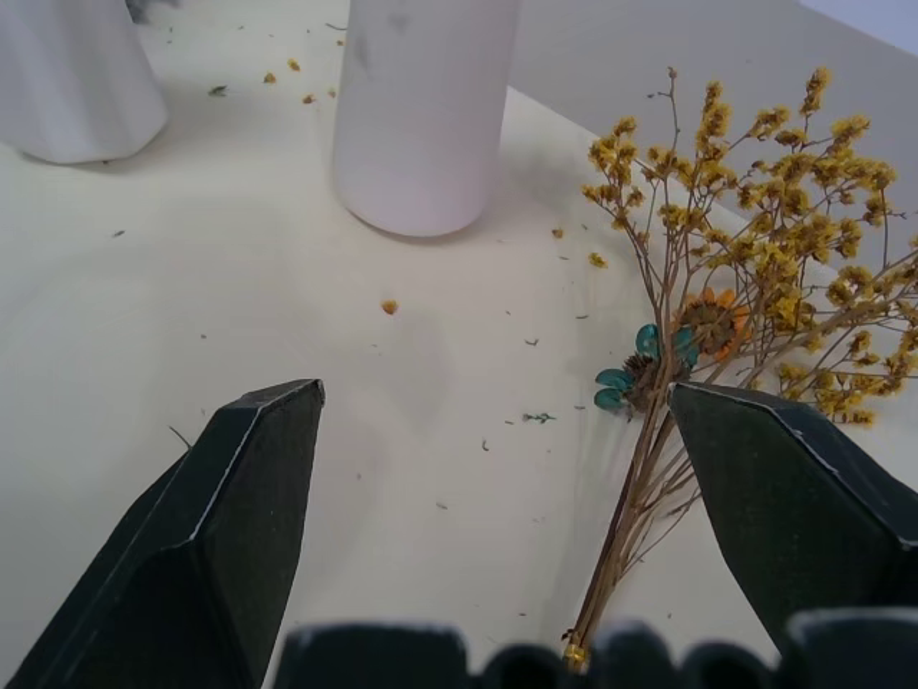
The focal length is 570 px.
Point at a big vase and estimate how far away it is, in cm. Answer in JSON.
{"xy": [423, 108], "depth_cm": 22.7}
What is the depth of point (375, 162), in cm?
24.7
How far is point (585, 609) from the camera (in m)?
0.191
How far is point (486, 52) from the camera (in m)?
0.219
